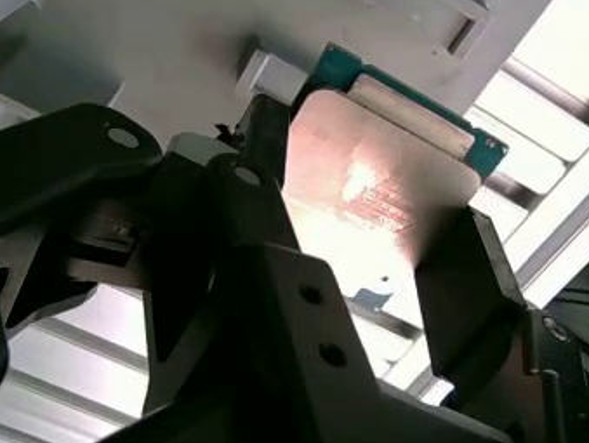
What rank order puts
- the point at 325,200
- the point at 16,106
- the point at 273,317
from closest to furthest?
the point at 273,317, the point at 325,200, the point at 16,106

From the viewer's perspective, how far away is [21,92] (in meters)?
0.208

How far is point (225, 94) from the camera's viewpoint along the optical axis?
241 mm

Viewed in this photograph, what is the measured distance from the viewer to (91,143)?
0.338ft

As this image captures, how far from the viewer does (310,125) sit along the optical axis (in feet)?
0.448

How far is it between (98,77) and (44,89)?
0.087 ft

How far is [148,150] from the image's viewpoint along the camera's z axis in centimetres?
10.9

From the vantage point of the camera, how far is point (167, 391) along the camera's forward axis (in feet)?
0.315

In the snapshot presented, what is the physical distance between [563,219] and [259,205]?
201mm

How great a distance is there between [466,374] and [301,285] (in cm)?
5.2

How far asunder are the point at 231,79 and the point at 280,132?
109 mm

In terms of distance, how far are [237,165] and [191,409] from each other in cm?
4.9

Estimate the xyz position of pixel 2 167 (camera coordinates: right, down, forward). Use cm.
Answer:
(-3.8, -0.7, 9.0)

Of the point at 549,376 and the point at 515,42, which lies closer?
the point at 549,376

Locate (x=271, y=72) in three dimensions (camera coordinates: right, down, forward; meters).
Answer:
(-0.007, -0.048, 0.225)

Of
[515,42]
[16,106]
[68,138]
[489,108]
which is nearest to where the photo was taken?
[68,138]

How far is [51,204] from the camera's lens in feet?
0.301

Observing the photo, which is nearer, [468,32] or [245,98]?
[468,32]

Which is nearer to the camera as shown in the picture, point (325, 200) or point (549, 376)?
point (549, 376)

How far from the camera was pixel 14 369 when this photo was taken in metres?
0.325

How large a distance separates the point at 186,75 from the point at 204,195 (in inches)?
5.54

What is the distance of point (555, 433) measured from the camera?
8.6cm

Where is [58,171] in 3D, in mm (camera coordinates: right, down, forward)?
(-32, -7, 94)
